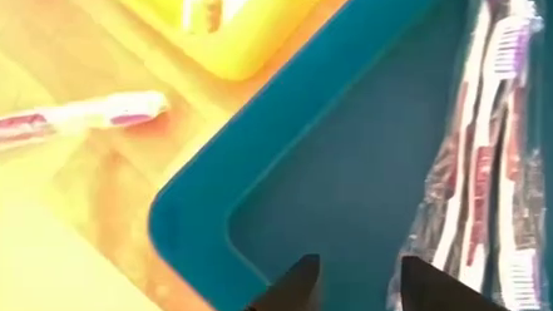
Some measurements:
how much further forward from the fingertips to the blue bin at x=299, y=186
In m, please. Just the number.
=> 0.115
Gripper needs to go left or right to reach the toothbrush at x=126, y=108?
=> left
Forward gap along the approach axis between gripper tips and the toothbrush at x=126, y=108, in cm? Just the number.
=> 12.6
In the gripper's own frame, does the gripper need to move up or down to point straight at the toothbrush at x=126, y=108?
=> up
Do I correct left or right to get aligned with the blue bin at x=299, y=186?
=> left
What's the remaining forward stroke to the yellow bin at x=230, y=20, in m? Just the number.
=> 0.126
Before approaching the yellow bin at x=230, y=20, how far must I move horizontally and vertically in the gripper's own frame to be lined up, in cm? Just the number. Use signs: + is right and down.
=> [-5.9, -7.1]
